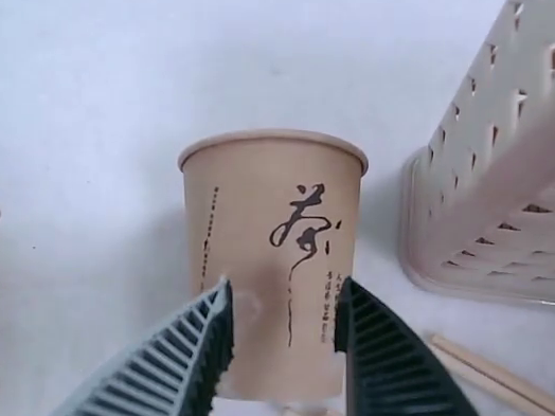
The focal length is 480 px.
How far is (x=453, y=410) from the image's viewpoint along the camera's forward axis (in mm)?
83

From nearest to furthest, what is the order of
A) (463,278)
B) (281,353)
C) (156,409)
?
(156,409), (281,353), (463,278)

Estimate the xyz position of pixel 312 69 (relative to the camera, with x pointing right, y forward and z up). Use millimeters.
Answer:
(18, 252, 73)

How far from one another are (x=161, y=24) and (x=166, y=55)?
21mm

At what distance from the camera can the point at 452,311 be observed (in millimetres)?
210

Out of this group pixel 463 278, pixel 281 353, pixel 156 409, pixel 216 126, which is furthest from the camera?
pixel 216 126

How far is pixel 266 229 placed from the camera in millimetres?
142

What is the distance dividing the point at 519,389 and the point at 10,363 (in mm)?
214

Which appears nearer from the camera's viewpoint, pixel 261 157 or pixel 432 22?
pixel 261 157

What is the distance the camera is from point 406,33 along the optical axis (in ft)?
0.846

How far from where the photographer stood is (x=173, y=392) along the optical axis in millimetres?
92

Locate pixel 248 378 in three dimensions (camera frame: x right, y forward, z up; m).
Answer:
(-0.008, 0.139, -0.049)

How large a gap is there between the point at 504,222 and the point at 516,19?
0.177 feet

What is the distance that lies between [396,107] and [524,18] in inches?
4.82

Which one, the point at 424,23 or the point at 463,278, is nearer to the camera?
the point at 463,278

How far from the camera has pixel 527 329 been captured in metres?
0.207

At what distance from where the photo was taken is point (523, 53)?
0.118 meters

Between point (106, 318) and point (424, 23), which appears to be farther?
point (424, 23)

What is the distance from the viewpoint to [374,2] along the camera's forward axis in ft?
0.870

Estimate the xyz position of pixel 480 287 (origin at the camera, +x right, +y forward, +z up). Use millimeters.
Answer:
(84, 205, -33)

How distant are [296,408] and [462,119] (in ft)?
0.423

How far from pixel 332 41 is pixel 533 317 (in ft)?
0.537

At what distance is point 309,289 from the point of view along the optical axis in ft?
0.466
